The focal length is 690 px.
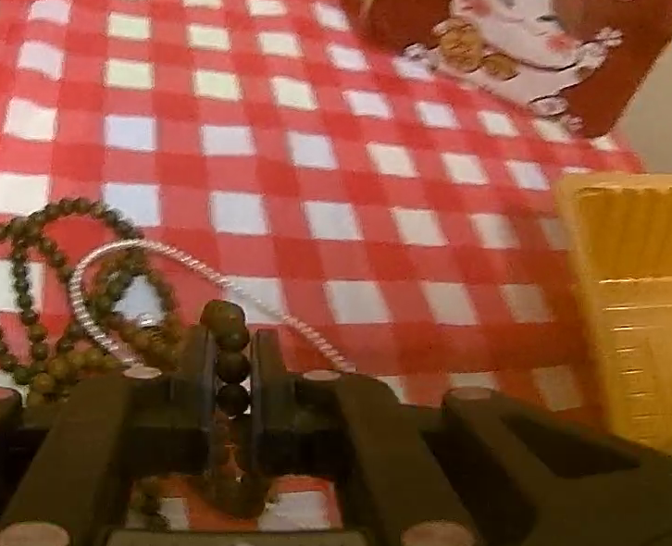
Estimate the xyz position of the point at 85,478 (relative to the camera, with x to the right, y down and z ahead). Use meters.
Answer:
(-0.027, 0.024, 0.072)

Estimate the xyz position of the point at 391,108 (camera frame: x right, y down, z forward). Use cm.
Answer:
(3.9, -11.1, 46.1)

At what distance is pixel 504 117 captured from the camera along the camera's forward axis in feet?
1.675

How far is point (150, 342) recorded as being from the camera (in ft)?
0.896

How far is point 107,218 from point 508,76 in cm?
33.9

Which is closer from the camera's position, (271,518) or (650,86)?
(271,518)

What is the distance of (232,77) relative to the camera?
42.3 cm

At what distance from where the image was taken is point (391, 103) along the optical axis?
0.466 m

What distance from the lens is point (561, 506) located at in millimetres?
69

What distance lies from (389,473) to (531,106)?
495 millimetres

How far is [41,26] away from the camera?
0.381 meters

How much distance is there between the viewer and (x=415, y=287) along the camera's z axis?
0.362 meters

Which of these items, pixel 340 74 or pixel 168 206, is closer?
pixel 168 206

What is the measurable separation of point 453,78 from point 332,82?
0.114 m

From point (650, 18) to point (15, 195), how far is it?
1.488 feet

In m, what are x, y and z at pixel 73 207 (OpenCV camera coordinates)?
(-0.123, -0.029, 0.308)

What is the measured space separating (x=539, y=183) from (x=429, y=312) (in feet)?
0.553

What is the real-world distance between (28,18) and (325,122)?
0.665 feet

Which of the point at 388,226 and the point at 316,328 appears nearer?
the point at 316,328

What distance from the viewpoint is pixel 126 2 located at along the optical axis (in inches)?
17.24

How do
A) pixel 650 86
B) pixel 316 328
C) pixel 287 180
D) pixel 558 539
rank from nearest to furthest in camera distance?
pixel 558 539
pixel 316 328
pixel 287 180
pixel 650 86

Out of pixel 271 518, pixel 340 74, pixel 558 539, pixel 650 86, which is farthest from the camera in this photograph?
pixel 650 86

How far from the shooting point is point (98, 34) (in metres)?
0.406
